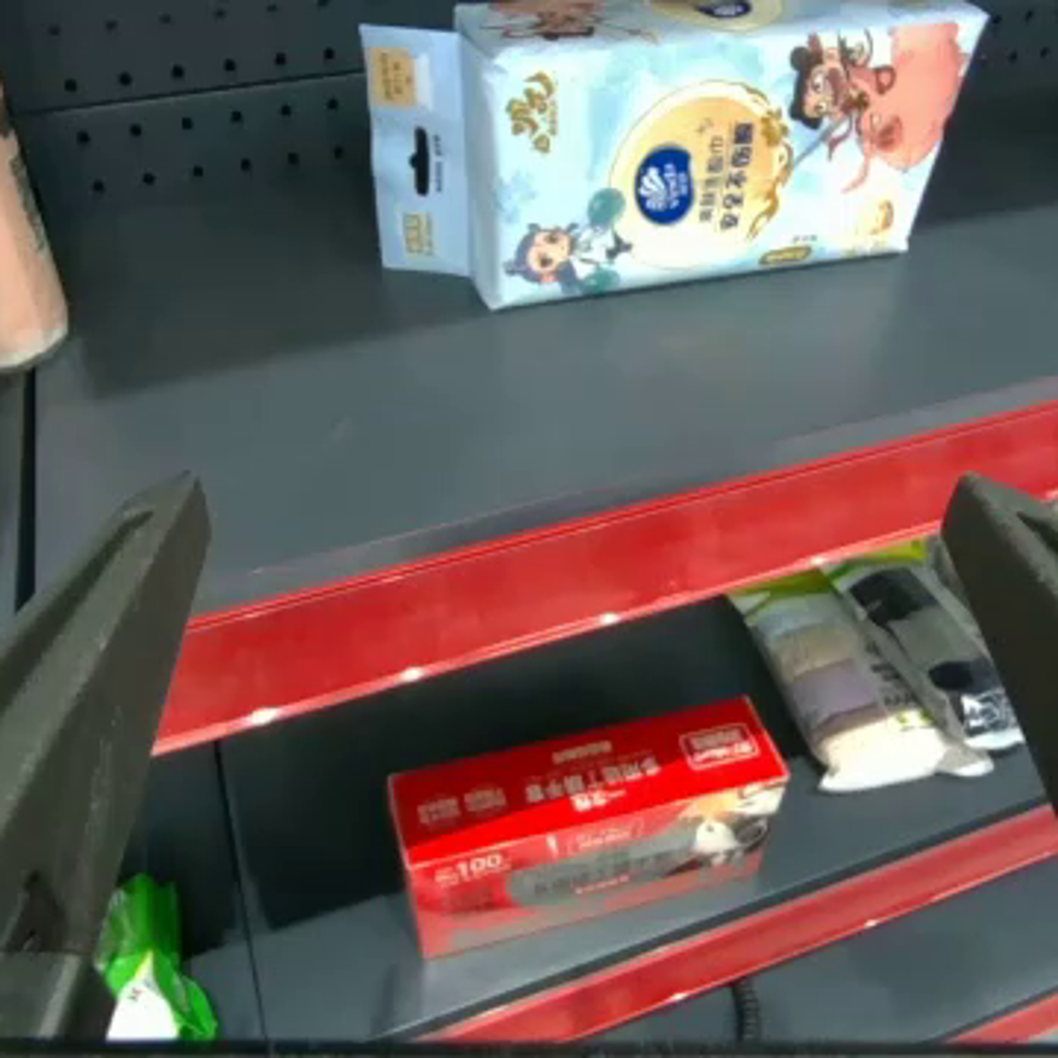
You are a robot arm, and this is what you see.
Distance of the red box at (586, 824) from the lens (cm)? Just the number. 56.7
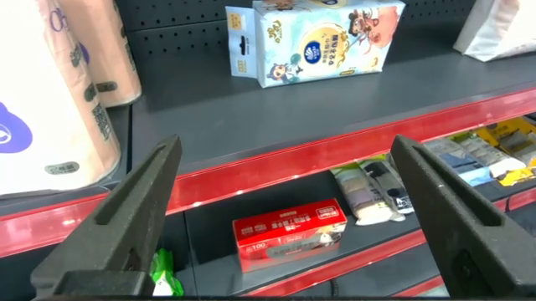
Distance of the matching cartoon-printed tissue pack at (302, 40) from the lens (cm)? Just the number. 37.6
